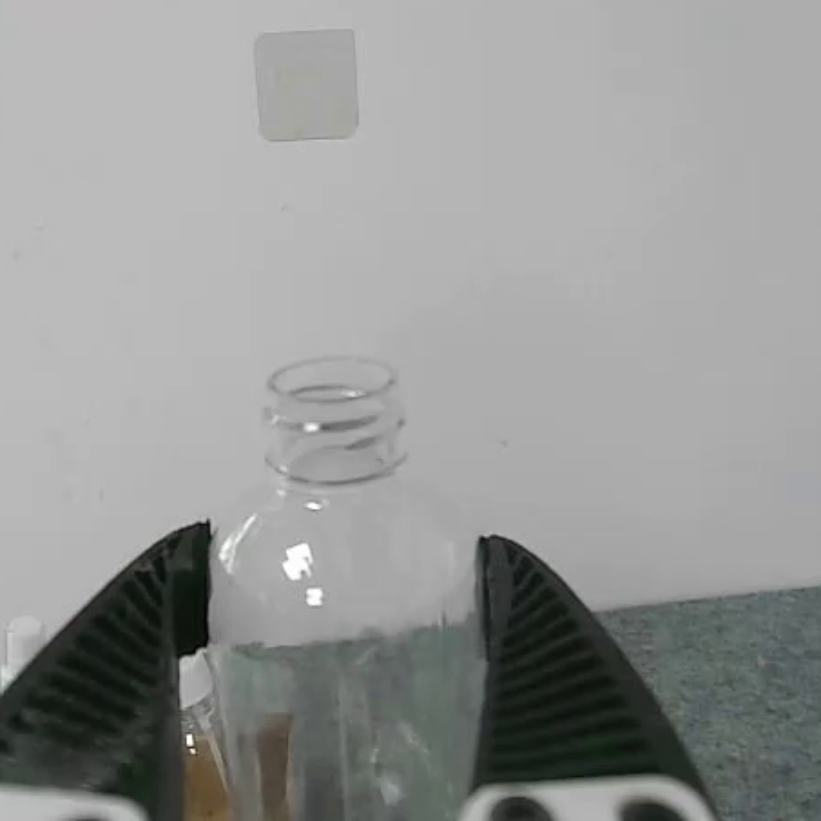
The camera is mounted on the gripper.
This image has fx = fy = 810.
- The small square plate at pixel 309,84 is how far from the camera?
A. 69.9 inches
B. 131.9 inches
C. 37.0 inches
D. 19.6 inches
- D.
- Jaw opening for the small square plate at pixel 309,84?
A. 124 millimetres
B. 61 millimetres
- B.
